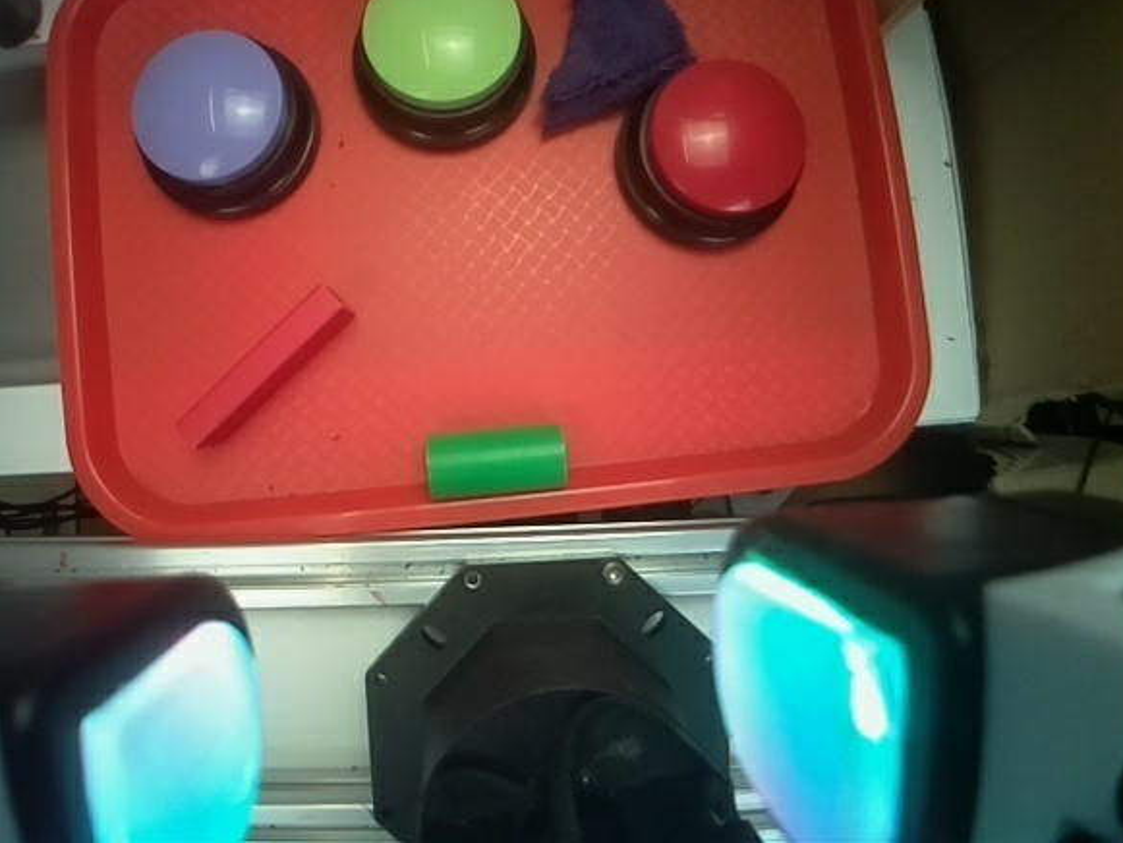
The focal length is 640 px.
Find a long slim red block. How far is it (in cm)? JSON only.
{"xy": [267, 366], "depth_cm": 27.5}
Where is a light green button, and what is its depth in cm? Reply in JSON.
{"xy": [443, 41], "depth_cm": 27.3}
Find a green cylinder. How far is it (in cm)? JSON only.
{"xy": [495, 463], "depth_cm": 27.4}
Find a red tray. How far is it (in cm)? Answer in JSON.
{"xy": [488, 285], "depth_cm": 30.4}
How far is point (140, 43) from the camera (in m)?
0.306
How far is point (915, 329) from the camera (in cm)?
29.7
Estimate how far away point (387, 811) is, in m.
0.252
